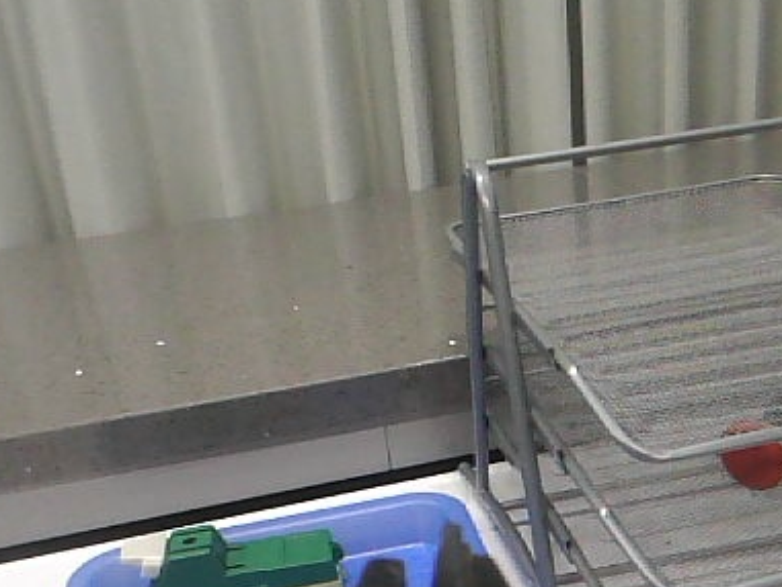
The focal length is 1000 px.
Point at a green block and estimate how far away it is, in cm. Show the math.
Pixel: (212, 579)
Endpoints: (150, 585), (339, 549)
Span in the image = √((339 - 150)² + (585 - 549)²) = 192 px
Actual span ≈ 11.6 cm
Distance from the camera = focal length · actual span / span in the image = 1000 · 11.6 / 192 = 60.4 cm
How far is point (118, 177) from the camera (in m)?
1.194
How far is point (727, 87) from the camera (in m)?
1.363
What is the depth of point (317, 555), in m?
0.630
